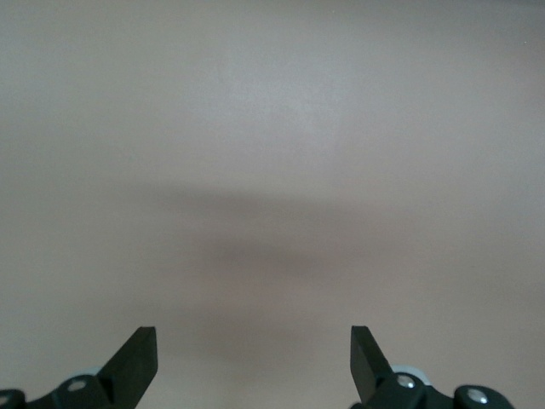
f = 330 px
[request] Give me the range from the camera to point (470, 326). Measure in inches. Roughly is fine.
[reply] Estimated at 22 inches.
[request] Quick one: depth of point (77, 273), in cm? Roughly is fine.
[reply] 55 centimetres, roughly.
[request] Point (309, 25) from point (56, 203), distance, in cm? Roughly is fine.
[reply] Roughly 48 centimetres in a straight line.
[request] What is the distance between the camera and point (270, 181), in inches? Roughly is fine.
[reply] Around 20 inches.
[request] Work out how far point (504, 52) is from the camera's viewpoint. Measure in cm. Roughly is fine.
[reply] I'd estimate 47 centimetres.
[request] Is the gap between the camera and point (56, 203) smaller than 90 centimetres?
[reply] Yes
